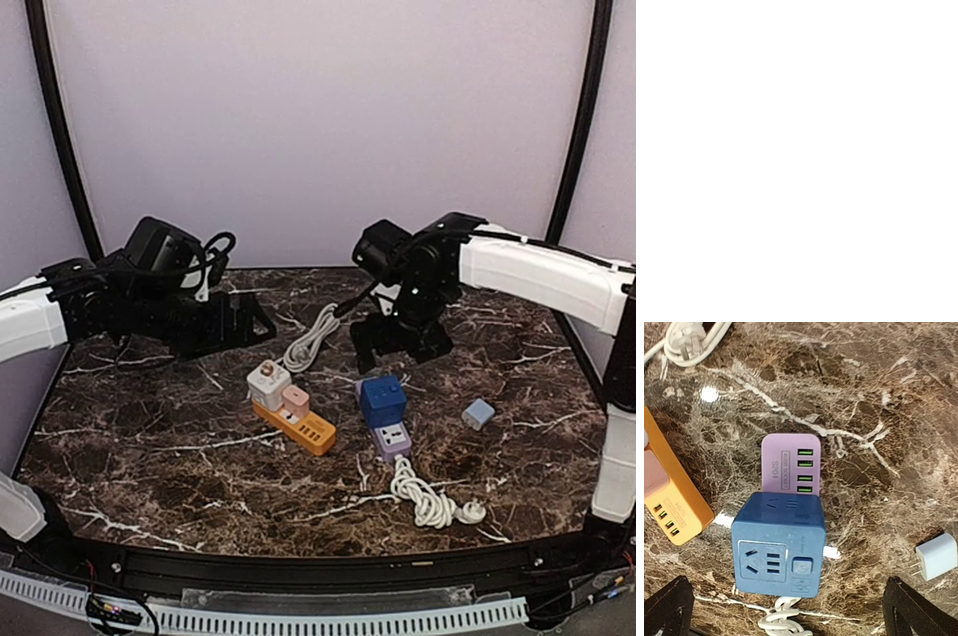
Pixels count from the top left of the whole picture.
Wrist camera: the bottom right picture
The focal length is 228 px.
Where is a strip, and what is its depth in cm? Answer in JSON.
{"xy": [791, 460], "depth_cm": 18.6}
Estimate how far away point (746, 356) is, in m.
0.199
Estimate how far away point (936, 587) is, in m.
0.232
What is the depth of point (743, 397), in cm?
20.8
